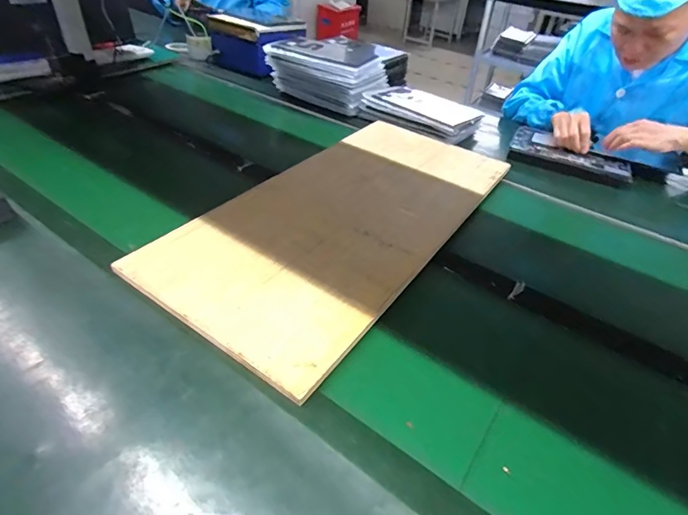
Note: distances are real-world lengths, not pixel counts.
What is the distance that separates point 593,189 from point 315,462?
2.876ft

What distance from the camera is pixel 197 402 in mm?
465

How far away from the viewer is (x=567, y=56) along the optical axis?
1.063m

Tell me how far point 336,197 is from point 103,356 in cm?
43.3

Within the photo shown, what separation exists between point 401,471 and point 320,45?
1077 millimetres

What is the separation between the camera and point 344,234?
0.673 m

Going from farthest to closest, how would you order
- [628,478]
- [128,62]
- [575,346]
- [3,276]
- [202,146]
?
1. [128,62]
2. [202,146]
3. [3,276]
4. [575,346]
5. [628,478]

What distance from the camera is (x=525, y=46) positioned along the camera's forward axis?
2.468m

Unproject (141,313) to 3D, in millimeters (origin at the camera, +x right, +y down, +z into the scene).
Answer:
(-261, 73, 536)

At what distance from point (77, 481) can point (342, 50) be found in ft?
3.745

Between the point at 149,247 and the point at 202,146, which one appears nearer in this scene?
the point at 149,247

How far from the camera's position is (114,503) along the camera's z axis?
38.2cm

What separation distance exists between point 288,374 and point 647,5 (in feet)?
3.019

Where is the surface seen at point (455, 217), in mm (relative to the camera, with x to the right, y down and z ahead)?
(195, -71, 729)

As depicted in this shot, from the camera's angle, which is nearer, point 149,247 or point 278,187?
point 149,247

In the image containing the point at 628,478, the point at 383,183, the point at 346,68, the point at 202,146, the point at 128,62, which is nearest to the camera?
the point at 628,478

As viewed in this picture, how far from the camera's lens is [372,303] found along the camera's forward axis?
0.561 meters

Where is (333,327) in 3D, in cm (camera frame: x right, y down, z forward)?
(-1.3, 8.7, 52.2)

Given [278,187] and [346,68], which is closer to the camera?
[278,187]

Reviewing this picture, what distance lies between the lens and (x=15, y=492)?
1.292 feet

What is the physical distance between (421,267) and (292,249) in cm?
20.0

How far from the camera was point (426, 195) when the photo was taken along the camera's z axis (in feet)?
2.539

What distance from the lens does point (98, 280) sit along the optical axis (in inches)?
22.90
